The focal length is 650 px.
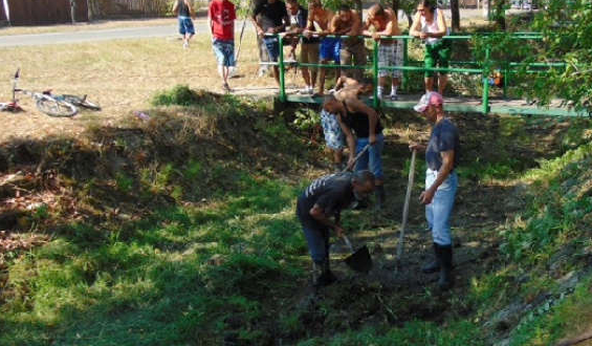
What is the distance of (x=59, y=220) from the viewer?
295 inches

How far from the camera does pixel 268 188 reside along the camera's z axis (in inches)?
385

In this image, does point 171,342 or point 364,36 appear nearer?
point 171,342

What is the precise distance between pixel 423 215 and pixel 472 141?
4544 mm

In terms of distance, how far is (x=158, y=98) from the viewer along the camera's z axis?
420 inches

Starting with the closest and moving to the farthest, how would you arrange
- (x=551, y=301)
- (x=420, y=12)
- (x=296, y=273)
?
(x=551, y=301)
(x=296, y=273)
(x=420, y=12)

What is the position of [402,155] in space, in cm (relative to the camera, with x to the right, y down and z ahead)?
(192, -31, 1163)

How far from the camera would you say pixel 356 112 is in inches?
330

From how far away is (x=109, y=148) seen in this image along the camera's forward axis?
8.81m

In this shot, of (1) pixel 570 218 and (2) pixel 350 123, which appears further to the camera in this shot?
(2) pixel 350 123

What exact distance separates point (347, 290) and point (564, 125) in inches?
338

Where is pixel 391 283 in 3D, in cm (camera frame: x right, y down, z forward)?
(99, 115, 671)

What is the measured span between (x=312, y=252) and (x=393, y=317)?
1103mm

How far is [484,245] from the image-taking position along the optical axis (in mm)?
7325

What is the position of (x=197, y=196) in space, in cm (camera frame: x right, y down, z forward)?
(-136, 33, 906)

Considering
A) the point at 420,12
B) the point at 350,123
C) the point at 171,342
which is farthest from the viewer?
the point at 420,12

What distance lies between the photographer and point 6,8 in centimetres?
2927

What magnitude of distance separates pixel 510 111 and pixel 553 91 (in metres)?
2.32

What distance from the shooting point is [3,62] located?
589 inches

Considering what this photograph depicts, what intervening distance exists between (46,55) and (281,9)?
7.57 metres

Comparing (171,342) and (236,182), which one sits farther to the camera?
(236,182)

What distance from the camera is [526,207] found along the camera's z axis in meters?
8.25

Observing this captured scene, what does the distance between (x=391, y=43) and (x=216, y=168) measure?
11.5 feet
